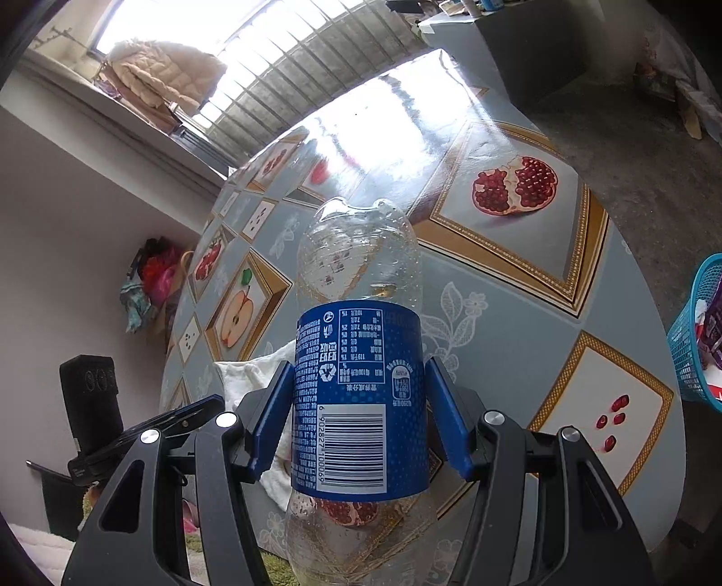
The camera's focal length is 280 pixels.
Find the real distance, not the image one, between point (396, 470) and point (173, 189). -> Approximately 1.532m.
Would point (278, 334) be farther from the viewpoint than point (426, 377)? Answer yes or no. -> Yes.
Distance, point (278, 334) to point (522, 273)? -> Approximately 0.194m.
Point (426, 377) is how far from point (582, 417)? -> Approximately 0.078m.
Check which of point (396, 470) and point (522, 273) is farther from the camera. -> Point (522, 273).
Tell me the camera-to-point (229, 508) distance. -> Approximately 0.044m.
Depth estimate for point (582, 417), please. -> Approximately 0.084m.
